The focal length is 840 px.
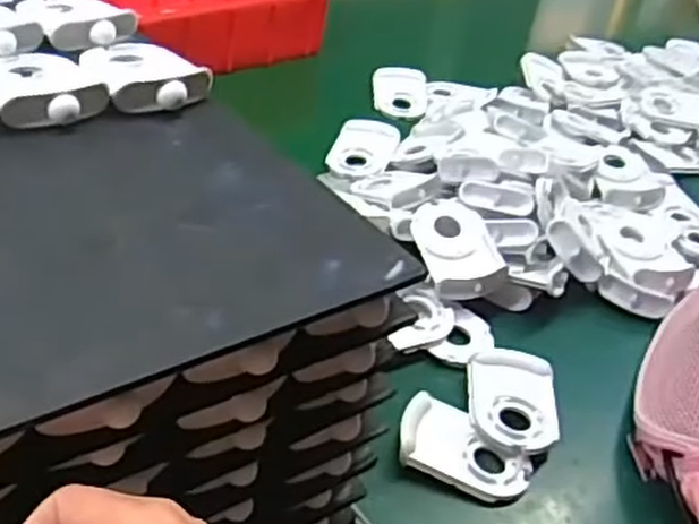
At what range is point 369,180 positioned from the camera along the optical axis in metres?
0.78

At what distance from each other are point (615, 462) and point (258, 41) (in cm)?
59.0

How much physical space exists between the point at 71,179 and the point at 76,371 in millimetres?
134

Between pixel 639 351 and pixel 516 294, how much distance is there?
0.330 ft

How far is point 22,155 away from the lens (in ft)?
1.33

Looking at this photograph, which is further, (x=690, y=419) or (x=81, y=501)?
(x=690, y=419)

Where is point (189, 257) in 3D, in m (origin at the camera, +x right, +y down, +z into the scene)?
(-0.070, -0.002, 0.361)

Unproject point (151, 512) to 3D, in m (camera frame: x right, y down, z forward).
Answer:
(-0.066, 0.083, 0.274)

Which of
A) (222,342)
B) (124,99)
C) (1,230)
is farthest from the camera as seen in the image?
(124,99)

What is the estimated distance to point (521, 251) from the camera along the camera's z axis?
680mm

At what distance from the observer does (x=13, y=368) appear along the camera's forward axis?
11.52 inches

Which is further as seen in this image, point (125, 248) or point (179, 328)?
point (125, 248)

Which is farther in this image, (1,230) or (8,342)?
(1,230)

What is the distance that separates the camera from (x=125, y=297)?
0.33 m

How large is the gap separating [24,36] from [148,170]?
0.484 feet

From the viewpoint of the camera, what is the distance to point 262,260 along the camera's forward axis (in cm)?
36.3

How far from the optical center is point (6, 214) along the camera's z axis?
368mm

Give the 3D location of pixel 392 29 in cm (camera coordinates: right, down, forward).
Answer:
(7.1, -38.9, 142.4)

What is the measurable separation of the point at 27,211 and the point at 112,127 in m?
0.08

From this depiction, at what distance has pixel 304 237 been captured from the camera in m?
0.38

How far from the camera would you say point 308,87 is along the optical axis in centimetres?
97.4

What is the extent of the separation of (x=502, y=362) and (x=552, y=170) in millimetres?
198

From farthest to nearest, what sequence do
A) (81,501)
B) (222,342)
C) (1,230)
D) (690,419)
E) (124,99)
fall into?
(690,419) > (124,99) > (1,230) > (222,342) > (81,501)
